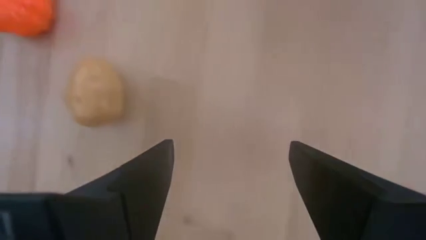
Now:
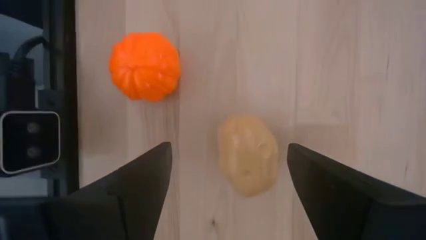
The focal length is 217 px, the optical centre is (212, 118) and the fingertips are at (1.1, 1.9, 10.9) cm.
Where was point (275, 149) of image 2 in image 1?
[117, 88]
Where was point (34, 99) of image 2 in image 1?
out of view
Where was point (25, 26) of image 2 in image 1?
out of view
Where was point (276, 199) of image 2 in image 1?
[125, 136]
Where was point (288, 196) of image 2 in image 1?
[137, 136]
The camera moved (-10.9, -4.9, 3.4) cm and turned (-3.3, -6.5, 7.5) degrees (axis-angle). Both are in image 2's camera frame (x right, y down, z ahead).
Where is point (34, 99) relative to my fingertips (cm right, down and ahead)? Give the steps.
Match in image 1: out of view, so can't triangulate
Depth ≈ 16.5 cm
Right of the camera ≈ -13.7 cm
Down from the camera ≈ -1.5 cm
Offset = (right, down, depth) − fingertips = (-13.7, -1.5, 16.5) − (1.1, 1.9, 10.9) = (-14.8, -3.4, 5.6) cm
Is that point where the fingertips would close? no
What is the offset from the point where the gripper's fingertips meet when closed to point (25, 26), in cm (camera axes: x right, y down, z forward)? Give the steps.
Match in image 1: out of view, so can't triangulate
Depth ≈ 18.7 cm
Right of the camera ≈ -16.3 cm
Down from the camera ≈ -8.0 cm
Offset = (right, down, depth) − fingertips = (-16.3, -8.0, 18.7) − (1.1, 1.9, 10.9) = (-17.4, -9.9, 7.8) cm
Is that point where the fingertips would close? no
